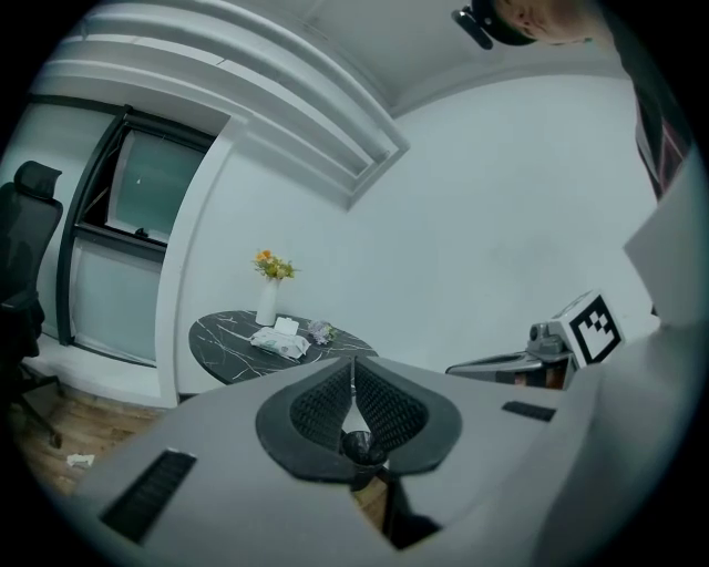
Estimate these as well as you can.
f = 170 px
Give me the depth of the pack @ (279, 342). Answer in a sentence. The pack @ (279, 342) is at a depth of 52.0 centimetres.
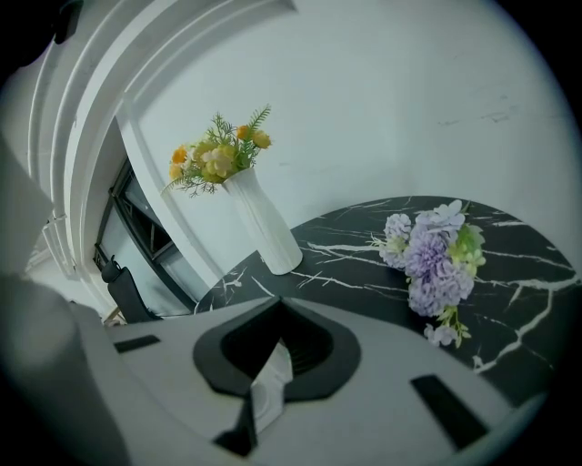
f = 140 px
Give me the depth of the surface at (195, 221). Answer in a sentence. The surface at (195, 221) is at a depth of 59.5 centimetres.
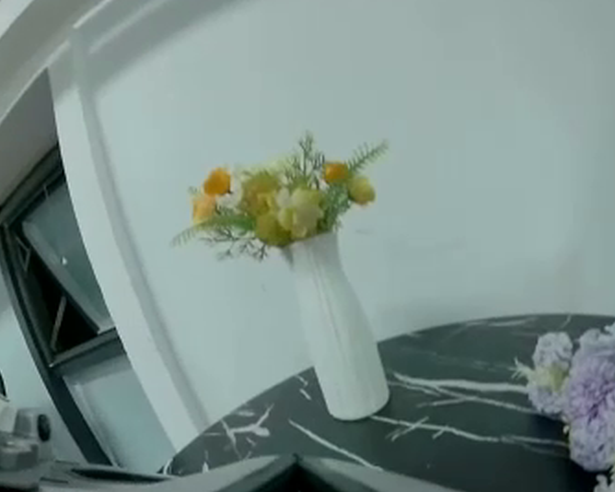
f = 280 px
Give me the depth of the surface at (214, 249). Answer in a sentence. The surface at (214, 249) is at a depth of 63.7 centimetres.
